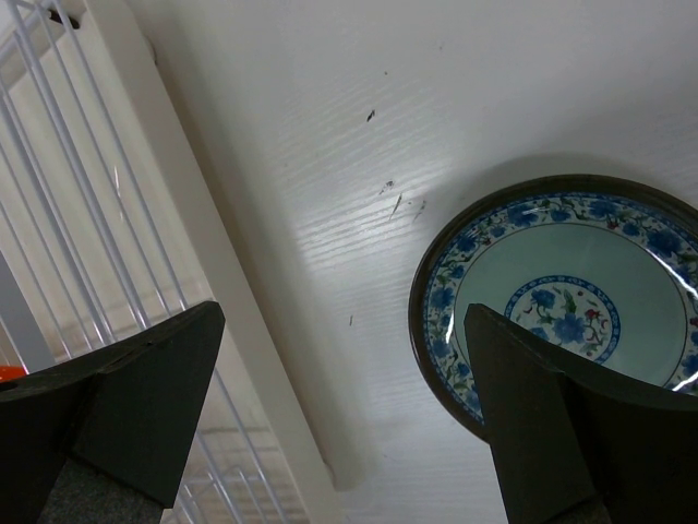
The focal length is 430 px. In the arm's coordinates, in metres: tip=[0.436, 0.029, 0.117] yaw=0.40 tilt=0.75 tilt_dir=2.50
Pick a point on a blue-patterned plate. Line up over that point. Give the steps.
Blue-patterned plate: at (556, 306)
Going straight down, the gripper lands at: (416, 260)
Gap right in the picture ~ 0.068 m
Gap up in the picture ~ -0.019 m
Picture right, in the arm's axes = (cos(yaw), sin(yaw)) = (cos(0.40), sin(0.40)) = (0.921, 0.389)
Picture up, in the arm's axes = (-sin(yaw), cos(yaw)) = (-0.389, 0.921)
Move = gap right * picture right + gap up * picture up = 0.068 * (0.921, 0.389) + (-0.019) * (-0.389, 0.921) = (0.070, 0.009) m
Goal = tip + move = (0.436, 0.029) + (0.070, 0.009) = (0.506, 0.038) m
Length of the move = sqrt(0.070**2 + 0.009**2) = 0.071 m
Lined up before moving (within 0.02 m)? 0.071 >= 0.02, so no
